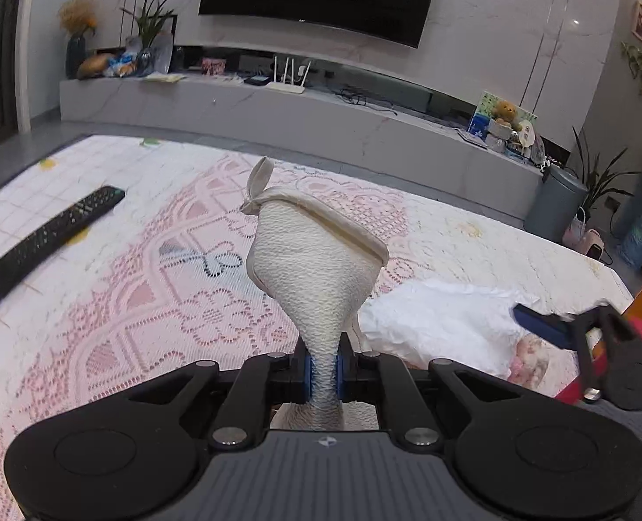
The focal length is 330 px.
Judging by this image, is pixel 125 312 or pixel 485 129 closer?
pixel 125 312

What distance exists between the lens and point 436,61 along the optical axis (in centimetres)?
138.7

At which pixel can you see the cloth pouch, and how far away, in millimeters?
(315, 258), 139 millimeters

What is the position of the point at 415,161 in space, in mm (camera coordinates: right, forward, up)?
(466, 1527, 494)

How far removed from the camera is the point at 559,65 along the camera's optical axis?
1203mm

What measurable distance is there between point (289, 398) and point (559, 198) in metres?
1.722

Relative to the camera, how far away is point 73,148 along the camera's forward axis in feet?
1.428

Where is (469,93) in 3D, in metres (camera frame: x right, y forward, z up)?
(0.792, 1.461, 0.899)

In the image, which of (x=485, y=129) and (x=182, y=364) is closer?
(x=182, y=364)

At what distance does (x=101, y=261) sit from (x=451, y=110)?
1.823m

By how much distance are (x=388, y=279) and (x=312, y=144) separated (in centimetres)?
136.9

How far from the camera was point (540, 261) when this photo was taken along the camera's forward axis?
43.4 cm

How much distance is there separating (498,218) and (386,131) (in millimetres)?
736

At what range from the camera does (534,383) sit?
22.3 centimetres

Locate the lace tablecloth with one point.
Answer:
(150, 302)

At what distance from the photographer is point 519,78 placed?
4.349 ft

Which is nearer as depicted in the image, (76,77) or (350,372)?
(350,372)

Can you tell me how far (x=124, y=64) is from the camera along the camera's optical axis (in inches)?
55.80

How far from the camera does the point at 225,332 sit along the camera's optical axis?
236 millimetres
